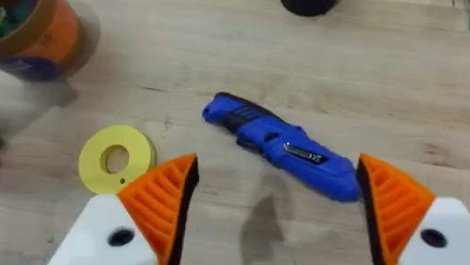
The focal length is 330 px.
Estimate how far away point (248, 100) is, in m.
0.431
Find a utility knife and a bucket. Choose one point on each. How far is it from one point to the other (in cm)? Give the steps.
Utility knife: pixel (278, 147), depth ≈ 36.8 cm
Bucket: pixel (29, 31), depth ≈ 37.4 cm
Gap in the image plane ≈ 31.0 cm
Depth gap = 37.4 - 36.8 = 0.6 cm
Straight-line distance = √(gap in the image plane² + depth gap²) = √(31.0² + 0.6²) = 31.0 cm
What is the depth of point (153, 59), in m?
0.458
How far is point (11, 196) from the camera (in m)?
0.410
